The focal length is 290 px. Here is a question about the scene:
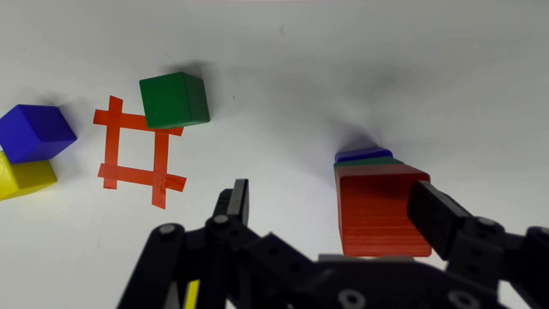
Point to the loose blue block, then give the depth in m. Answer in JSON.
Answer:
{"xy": [34, 133], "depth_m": 0.323}

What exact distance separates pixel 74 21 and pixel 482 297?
449 mm

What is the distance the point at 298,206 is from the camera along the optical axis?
33.2 cm

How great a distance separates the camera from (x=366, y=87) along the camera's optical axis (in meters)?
0.308

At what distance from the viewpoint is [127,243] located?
373mm

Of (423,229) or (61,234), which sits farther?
(61,234)

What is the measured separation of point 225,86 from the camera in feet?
1.090

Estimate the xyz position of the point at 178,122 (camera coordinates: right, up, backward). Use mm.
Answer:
(-92, 31, -292)

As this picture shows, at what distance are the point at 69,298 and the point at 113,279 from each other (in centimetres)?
7.5

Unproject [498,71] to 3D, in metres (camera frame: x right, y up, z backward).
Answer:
(0.223, 0.080, -0.287)

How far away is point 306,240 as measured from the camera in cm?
33.4

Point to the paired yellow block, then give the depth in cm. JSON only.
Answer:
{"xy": [30, 176], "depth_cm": 35.0}

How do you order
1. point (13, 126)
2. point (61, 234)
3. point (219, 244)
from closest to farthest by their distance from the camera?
point (219, 244), point (13, 126), point (61, 234)

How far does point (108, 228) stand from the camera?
1.231 feet

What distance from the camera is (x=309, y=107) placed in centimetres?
31.9

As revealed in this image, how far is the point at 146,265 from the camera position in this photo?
0.089m

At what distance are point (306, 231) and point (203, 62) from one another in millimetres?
226

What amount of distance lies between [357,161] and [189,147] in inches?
7.66

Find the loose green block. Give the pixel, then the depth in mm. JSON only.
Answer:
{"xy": [164, 100], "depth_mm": 292}

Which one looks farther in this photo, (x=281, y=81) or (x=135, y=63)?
(x=135, y=63)
